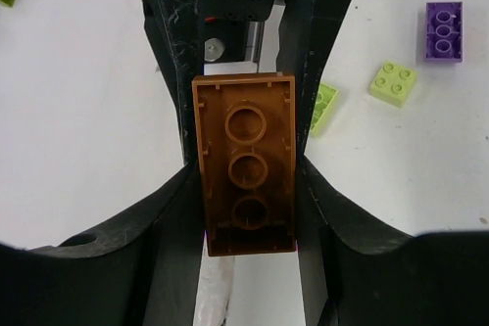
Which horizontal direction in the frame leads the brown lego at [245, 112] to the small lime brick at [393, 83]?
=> right
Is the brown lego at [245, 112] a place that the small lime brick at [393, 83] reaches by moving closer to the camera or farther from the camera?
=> closer
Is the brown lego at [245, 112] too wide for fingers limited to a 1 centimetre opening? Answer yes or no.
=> yes
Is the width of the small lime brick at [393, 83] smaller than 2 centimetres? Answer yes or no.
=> no
